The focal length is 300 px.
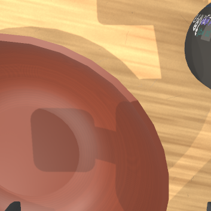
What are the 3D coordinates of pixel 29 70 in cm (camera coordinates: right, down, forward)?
(-4.1, -1.9, 16.1)

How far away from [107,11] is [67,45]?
30 mm

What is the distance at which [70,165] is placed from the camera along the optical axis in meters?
0.193

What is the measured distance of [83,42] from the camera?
174mm

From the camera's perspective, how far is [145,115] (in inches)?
5.33

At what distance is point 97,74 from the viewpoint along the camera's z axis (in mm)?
135

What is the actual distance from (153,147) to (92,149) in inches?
2.12

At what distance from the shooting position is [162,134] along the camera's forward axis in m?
0.192

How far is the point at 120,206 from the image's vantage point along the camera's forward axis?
18.0cm

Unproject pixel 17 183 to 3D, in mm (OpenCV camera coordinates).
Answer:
(-58, 52, 196)

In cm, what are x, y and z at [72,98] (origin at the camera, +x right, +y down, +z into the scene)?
(-1.9, -0.4, 17.4)

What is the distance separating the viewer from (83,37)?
173 mm

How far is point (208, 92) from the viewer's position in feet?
0.606

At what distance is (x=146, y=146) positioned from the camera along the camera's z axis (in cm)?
15.3
